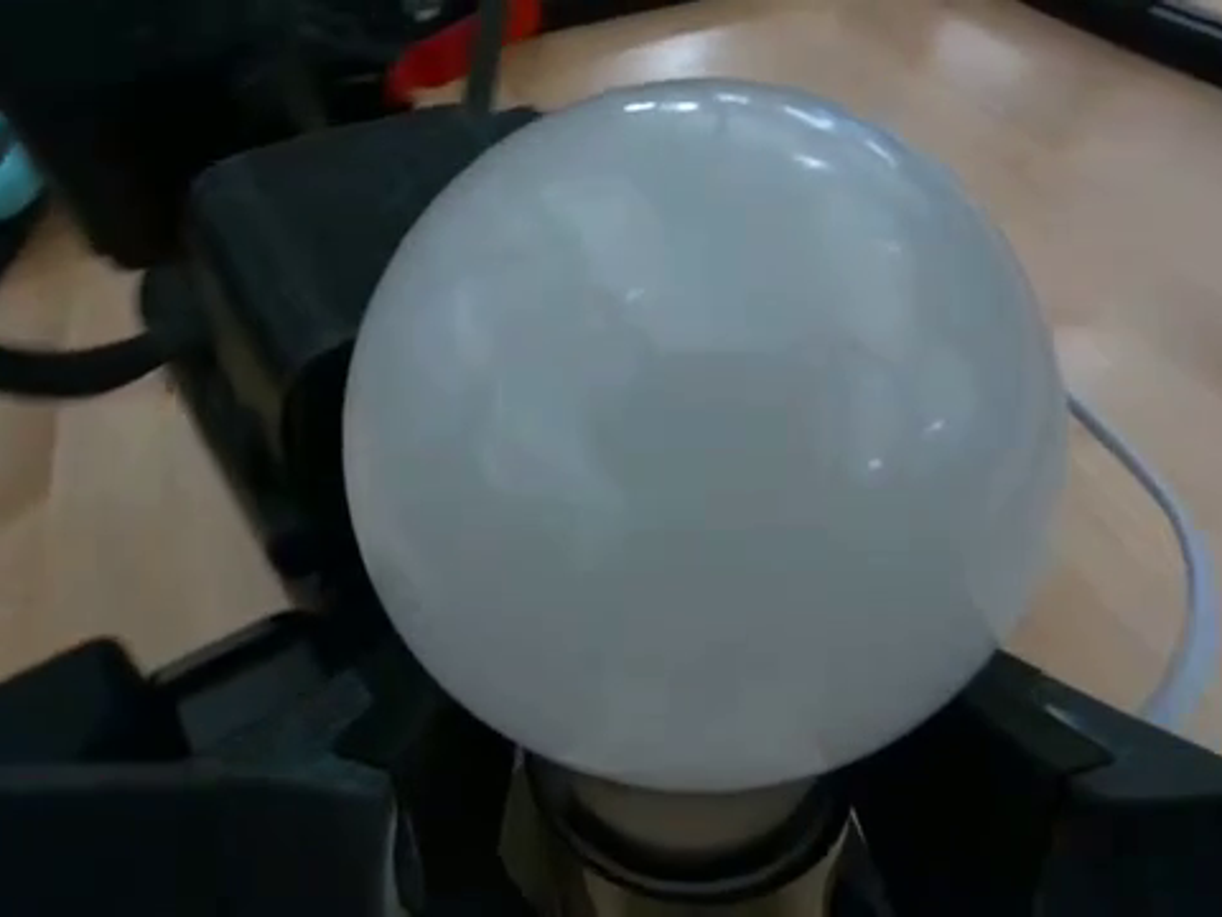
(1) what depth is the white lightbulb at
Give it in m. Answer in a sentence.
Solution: The white lightbulb sits about 0.057 metres away.
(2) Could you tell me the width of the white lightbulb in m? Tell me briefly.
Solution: About 0.056 metres.
